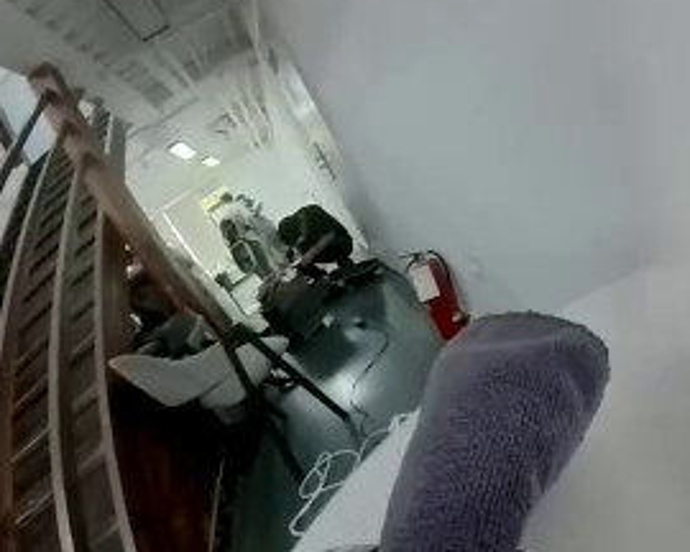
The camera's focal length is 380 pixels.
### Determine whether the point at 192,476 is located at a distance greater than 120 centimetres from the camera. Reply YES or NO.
YES

